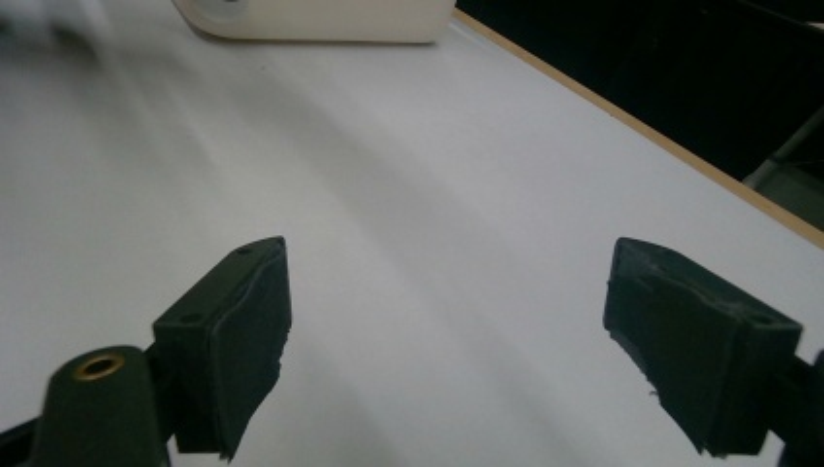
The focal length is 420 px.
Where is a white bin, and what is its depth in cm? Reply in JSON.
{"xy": [290, 20], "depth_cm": 32.6}
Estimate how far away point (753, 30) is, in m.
0.875
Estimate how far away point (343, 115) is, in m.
0.280
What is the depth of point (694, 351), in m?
0.069
